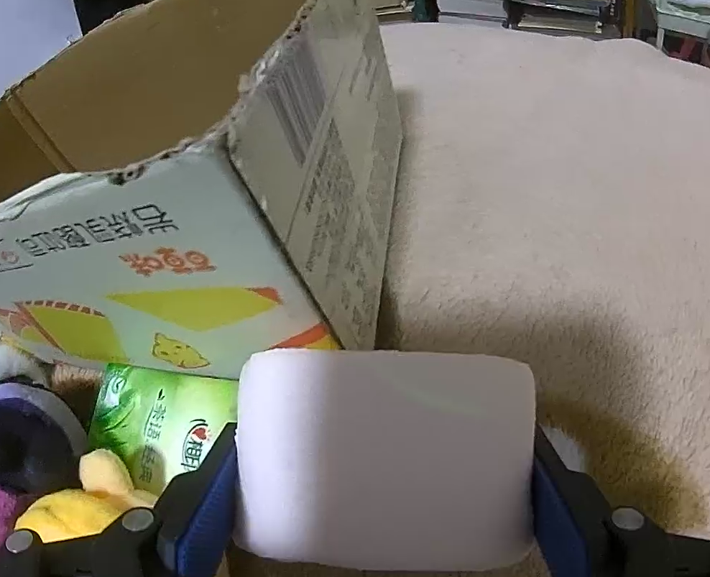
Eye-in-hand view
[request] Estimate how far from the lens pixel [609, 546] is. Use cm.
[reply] 6.0 cm
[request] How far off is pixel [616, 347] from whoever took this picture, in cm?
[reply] 13.7 cm
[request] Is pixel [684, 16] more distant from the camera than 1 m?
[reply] no
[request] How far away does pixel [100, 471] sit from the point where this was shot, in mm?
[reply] 108 mm
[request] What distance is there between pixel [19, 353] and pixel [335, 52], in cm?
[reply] 22.2 cm
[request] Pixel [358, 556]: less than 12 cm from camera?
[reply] yes
